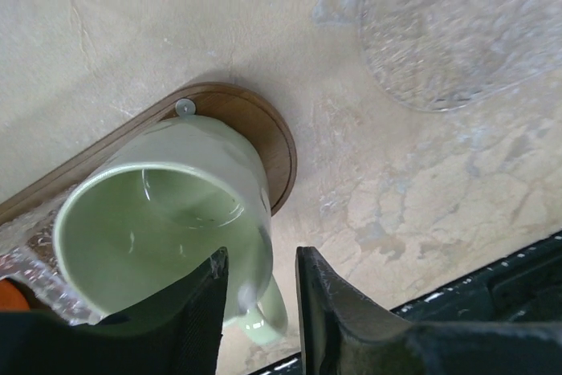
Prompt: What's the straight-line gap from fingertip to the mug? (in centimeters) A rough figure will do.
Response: 10 centimetres

